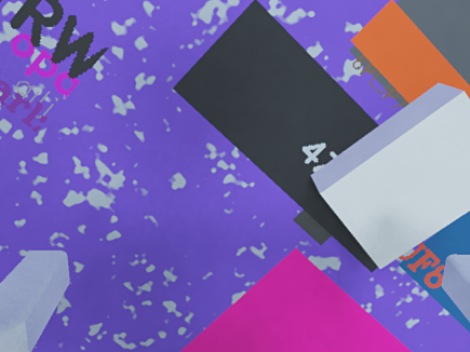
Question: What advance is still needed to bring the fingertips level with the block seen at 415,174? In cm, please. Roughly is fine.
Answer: 5

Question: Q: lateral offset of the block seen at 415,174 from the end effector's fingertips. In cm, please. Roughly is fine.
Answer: right 6

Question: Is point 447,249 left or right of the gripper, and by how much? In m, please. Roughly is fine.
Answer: right 0.09

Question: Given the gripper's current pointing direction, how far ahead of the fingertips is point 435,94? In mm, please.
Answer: 66

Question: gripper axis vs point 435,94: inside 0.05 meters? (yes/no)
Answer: No

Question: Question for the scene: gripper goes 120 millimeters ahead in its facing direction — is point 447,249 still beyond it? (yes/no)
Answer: No

